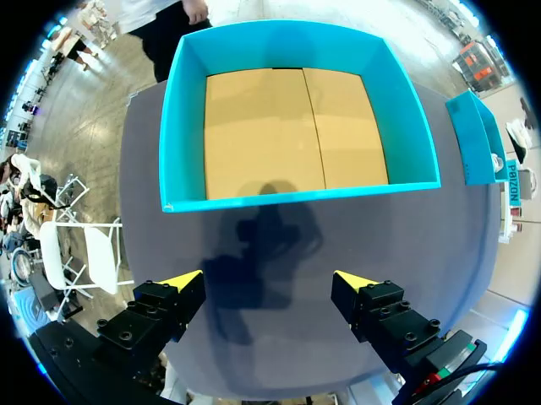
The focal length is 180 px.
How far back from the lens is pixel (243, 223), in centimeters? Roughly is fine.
around 31 cm
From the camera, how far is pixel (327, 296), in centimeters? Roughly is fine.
around 31 cm
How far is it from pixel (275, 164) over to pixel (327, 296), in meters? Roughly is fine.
around 0.28 m
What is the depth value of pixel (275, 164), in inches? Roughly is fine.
around 12 in
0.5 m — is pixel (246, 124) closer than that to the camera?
yes
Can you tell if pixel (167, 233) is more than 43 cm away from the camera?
no
